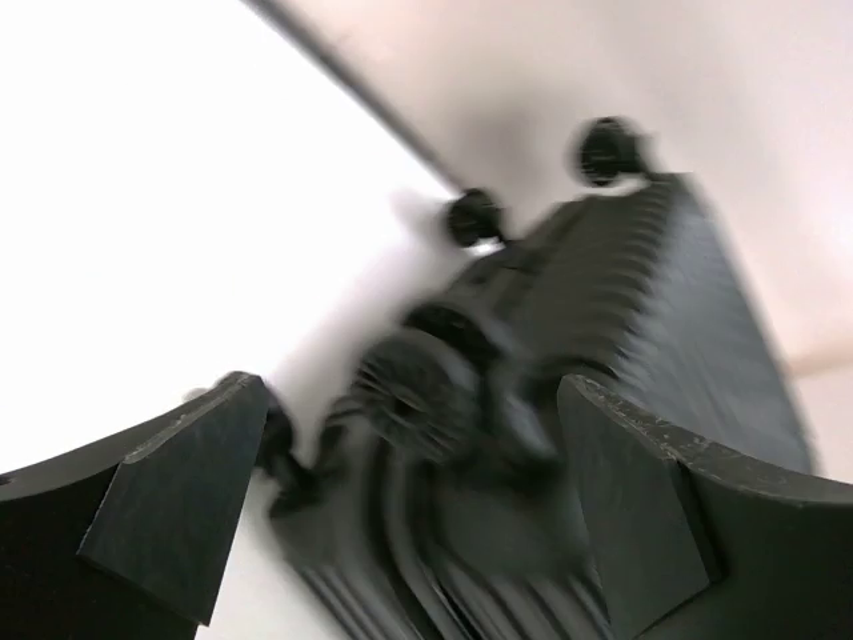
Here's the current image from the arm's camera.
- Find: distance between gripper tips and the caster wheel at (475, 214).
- 39.0 centimetres, roughly.
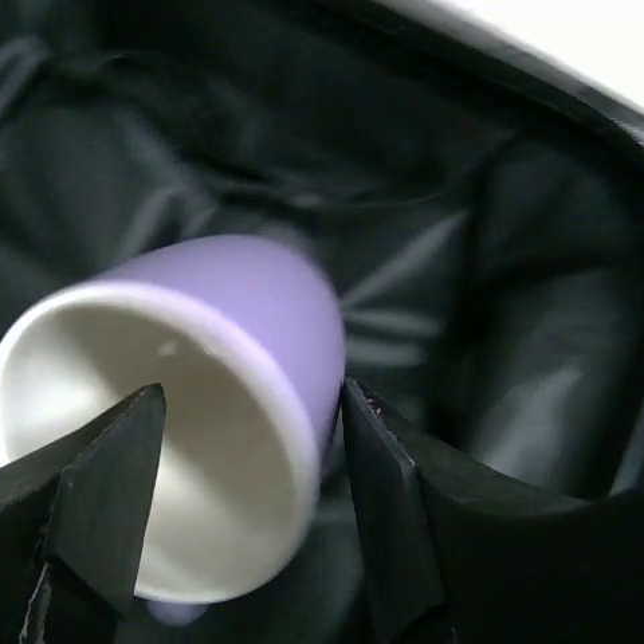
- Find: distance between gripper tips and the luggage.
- 14.3 centimetres, roughly.
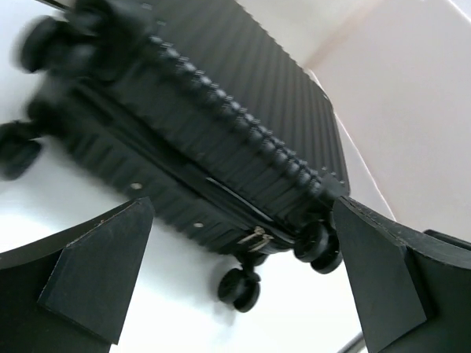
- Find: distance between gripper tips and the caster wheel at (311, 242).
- 23.1 centimetres, roughly.
